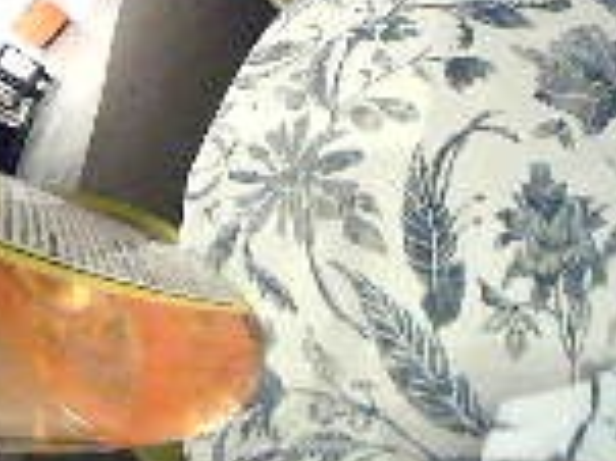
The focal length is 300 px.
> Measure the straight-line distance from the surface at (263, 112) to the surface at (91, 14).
around 5127 mm
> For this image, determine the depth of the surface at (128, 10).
around 2561 mm
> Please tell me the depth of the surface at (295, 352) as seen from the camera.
around 186 mm
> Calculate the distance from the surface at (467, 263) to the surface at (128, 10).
around 4005 mm
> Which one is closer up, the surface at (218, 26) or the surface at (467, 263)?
the surface at (467, 263)
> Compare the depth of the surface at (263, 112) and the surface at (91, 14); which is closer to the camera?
the surface at (263, 112)
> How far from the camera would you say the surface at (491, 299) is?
around 157 mm
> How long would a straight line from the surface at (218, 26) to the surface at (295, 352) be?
around 2125 mm
